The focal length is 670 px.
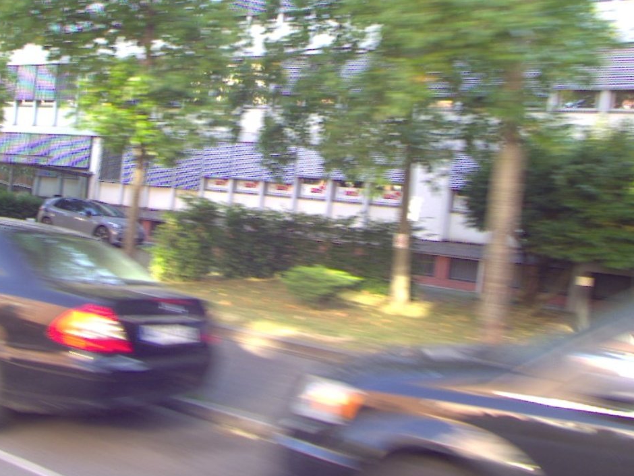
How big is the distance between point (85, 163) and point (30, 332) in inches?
1091

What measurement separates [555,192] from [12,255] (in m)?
12.6

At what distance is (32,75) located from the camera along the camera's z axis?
31854 mm

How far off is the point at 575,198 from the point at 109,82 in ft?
30.6

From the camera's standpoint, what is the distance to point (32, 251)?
475 cm

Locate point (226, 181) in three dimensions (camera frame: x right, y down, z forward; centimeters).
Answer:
(-379, -224, 2706)

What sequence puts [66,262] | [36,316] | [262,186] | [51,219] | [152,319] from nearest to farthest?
[36,316]
[152,319]
[66,262]
[51,219]
[262,186]

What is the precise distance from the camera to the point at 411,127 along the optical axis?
463 inches

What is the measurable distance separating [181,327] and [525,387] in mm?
2691

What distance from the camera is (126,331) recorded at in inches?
166

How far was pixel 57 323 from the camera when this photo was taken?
4052mm

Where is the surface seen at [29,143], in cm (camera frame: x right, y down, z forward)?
(-1433, -452, 3172)

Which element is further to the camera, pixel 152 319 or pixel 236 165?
pixel 236 165

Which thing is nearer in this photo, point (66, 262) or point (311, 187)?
point (66, 262)

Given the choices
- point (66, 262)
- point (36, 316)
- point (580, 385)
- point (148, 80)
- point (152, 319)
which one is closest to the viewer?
point (580, 385)

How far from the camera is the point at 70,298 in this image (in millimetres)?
4352

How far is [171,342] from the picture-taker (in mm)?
4740

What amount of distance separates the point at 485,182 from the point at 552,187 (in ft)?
10.2

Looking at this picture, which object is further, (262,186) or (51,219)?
(262,186)

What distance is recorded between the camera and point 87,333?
405 cm

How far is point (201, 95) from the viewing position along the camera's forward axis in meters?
10.0

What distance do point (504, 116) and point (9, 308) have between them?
5736 mm

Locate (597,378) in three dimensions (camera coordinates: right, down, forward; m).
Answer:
(1.07, 0.52, 2.71)
